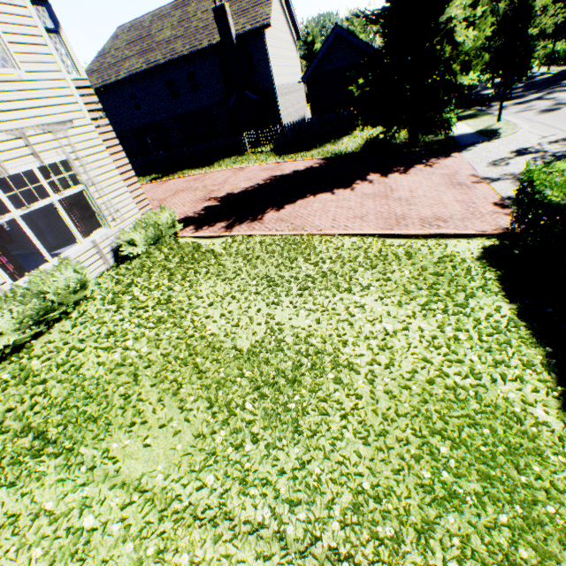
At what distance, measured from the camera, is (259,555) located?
279 cm

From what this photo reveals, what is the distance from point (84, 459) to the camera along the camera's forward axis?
3678mm

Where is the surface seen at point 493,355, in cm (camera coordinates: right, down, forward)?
(326, 112, 439)

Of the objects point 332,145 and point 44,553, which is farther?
point 332,145

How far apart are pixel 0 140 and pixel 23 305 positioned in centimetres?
341

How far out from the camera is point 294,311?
19.1 ft

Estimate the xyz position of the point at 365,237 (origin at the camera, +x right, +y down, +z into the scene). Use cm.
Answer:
(239, -132, 817)

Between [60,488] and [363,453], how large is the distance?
12.2 ft

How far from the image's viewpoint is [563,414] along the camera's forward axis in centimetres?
361

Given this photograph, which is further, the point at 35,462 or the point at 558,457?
the point at 35,462

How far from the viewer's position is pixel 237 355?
4.93 meters

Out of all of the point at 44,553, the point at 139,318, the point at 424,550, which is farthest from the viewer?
the point at 139,318

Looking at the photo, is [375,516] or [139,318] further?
[139,318]

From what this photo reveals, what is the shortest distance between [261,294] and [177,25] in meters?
27.8

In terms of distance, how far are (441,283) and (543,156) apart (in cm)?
987

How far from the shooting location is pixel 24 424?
3.92 meters

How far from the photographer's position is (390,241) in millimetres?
7785

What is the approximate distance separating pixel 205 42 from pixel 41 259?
796 inches

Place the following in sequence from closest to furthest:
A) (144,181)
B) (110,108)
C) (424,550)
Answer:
1. (424,550)
2. (144,181)
3. (110,108)

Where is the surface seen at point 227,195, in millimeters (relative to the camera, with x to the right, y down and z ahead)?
(-2570, -4050, 13156)

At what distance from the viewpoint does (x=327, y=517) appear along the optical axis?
3.01 m

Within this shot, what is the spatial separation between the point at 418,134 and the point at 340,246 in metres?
15.0

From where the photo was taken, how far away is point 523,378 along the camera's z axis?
4.03 meters
